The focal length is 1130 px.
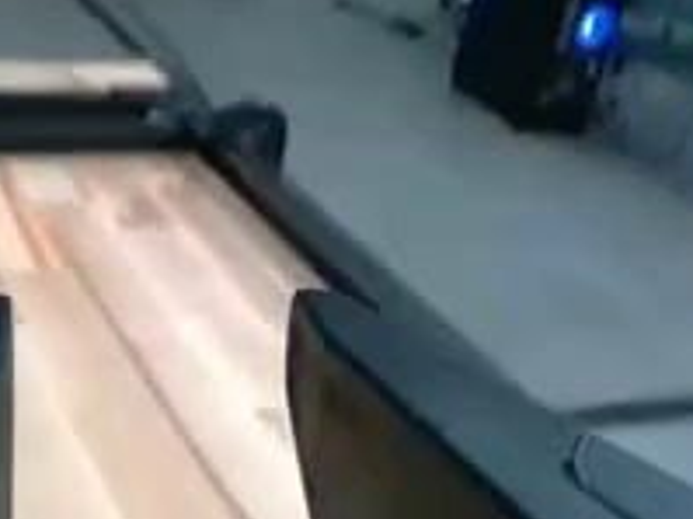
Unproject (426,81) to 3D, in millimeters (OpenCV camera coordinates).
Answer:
(259, -622, 4093)

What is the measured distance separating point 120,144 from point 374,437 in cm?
70.2

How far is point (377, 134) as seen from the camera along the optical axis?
3.533 metres

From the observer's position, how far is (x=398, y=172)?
3285 millimetres

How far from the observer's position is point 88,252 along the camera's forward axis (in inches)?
24.99

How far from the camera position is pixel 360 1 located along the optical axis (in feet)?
15.793

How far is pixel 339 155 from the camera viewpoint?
10.900 ft

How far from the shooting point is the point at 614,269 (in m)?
3.035

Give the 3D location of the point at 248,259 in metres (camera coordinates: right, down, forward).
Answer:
(-0.059, 0.000, 0.678)

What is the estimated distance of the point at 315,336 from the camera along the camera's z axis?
4.21 inches

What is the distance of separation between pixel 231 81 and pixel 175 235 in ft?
10.051

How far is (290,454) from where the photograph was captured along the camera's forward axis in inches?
20.36

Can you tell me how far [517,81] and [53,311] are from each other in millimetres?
3297

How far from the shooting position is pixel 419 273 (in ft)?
9.042

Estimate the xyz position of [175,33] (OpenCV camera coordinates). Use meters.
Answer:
(-0.610, -0.813, 4.028)
